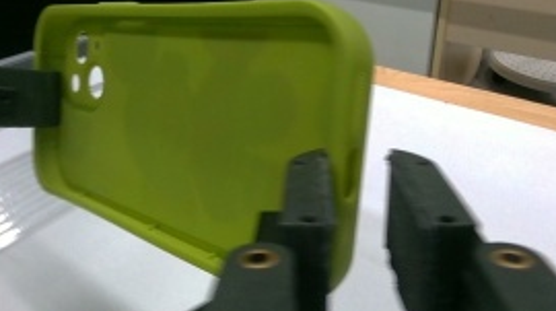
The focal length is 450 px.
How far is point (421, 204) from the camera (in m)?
0.08
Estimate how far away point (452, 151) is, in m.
0.35
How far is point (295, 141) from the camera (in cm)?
12.2
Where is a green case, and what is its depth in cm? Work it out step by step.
Location: (233, 91)
Endpoints: (186, 260), (208, 5)
Size in pixels = sqrt((208 - 186)^2 + (260 - 5)^2) = 256 px
Real size ≈ 8.4 cm
Distance from the camera = focal length * real size / size in pixels = 450 * 8.4 / 256 = 14.8 cm
